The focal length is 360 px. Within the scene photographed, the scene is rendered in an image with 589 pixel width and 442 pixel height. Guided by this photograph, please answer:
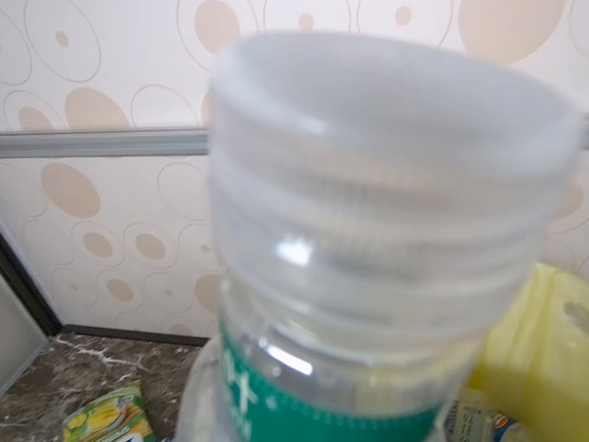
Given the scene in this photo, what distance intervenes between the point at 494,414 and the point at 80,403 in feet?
2.359

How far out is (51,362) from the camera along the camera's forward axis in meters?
0.783

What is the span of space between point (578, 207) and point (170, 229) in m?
0.646

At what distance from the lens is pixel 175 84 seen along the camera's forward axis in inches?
20.21

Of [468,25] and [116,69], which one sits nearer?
[468,25]

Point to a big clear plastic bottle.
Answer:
(360,248)

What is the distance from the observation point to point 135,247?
0.715m

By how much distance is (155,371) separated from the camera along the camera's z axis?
2.387ft

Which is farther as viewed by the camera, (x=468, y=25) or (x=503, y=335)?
(x=503, y=335)

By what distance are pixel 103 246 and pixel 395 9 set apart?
2.110 ft

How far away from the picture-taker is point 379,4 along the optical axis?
404mm

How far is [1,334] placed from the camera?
0.791 meters

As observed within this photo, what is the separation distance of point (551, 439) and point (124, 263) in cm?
76.1

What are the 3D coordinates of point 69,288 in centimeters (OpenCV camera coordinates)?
(-49.0, 14.0, 82.3)

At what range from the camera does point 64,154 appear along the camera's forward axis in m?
0.592

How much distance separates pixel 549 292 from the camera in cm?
41.4

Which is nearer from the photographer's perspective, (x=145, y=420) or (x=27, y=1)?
(x=27, y=1)

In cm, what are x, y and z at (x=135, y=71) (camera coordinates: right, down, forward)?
(-21.5, -19.1, 51.6)
